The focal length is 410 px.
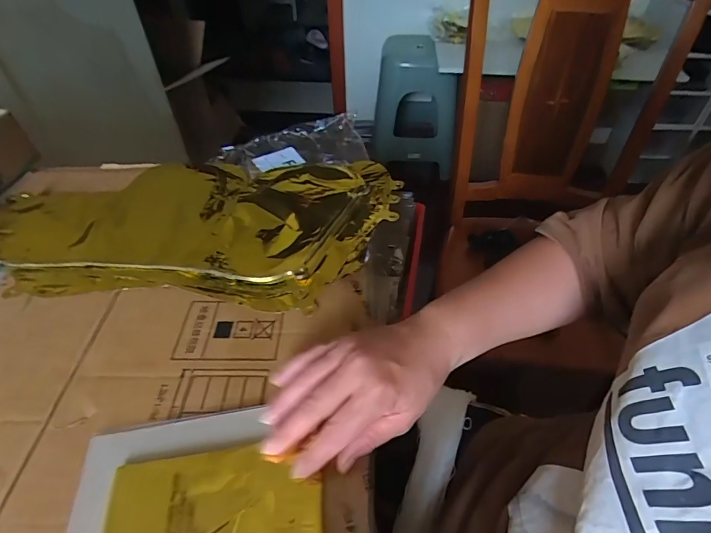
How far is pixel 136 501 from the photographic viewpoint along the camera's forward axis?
11.03 inches

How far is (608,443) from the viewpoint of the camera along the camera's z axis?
210 mm

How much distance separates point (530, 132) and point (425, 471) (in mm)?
858

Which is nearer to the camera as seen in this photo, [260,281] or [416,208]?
[260,281]

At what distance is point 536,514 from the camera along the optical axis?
301 mm

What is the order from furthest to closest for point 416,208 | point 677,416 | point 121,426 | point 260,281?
point 416,208 > point 260,281 > point 121,426 > point 677,416

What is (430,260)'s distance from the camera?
1.107m

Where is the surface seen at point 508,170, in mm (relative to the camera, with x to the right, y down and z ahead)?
(389, -243, 1022)

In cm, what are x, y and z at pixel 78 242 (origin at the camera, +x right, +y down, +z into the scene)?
(-30.8, -2.7, 47.5)

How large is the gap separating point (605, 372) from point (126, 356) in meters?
0.758

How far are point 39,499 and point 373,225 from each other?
36.1 cm

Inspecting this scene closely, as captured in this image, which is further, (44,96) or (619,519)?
(44,96)

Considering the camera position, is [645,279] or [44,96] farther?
[44,96]

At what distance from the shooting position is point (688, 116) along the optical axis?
81.74 inches

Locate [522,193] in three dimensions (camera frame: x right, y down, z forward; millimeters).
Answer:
(438, -192, 1050)

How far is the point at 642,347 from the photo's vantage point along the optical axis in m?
0.219

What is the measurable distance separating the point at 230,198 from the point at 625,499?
0.475m

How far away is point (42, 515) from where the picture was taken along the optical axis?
282 millimetres

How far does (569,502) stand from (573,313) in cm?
15.4

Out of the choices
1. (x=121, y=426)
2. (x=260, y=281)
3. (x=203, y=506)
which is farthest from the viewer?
(x=260, y=281)

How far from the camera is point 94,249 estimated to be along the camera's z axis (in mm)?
460

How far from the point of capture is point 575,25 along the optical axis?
2.949 feet

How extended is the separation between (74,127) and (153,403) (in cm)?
129.8
